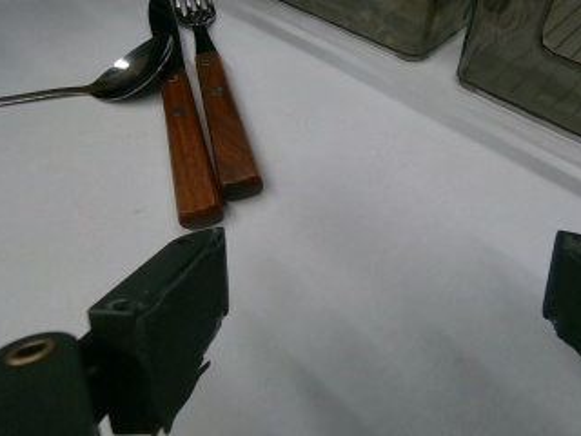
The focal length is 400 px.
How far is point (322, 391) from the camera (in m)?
0.114
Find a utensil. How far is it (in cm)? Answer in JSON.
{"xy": [126, 77], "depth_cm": 19.0}
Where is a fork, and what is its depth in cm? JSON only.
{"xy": [240, 182], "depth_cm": 15.1}
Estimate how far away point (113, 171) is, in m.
0.167
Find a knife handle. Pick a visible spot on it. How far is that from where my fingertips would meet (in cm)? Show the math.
Where the fingertips would meet: pixel (377, 241), depth ≈ 11.2 cm
Knife handle: pixel (198, 195), depth ≈ 14.6 cm
Forward = object depth − fingertip depth = 14.6 − 11.2 = 3.4 cm
Right of the fingertips ≈ -6.3 cm
Down from the fingertips ≈ -1.5 cm
Straight-line distance = √(forward² + right² + down²) = √(3.4² + (-6.3)² + (-1.5)²) = 7.3 cm
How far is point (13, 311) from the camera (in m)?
0.130
